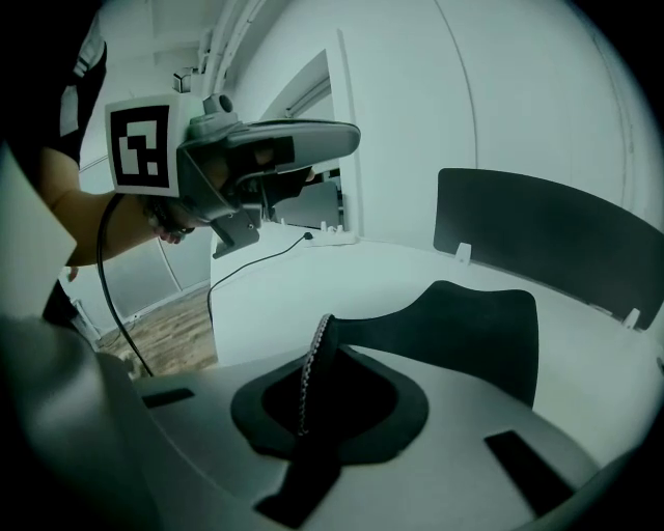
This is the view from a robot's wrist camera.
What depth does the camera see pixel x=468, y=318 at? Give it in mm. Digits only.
203
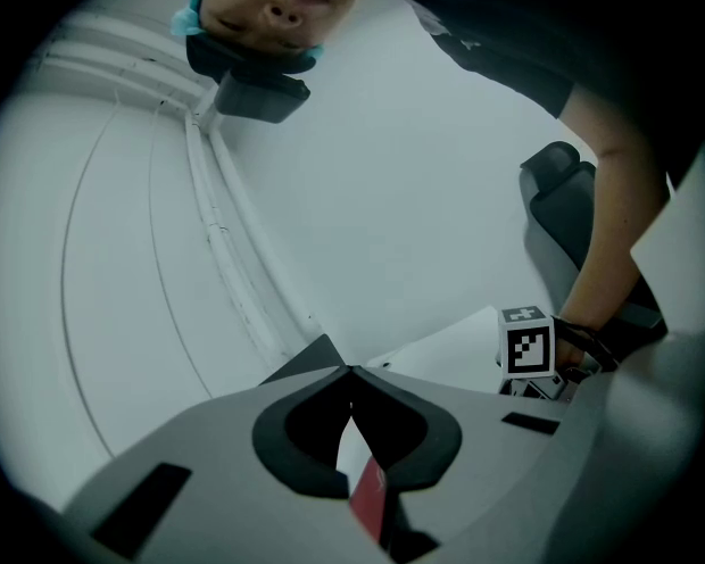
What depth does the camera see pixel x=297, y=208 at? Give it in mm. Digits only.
846
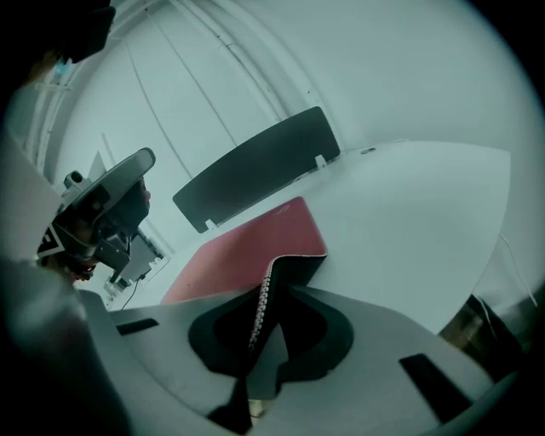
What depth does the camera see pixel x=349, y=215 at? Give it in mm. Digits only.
203
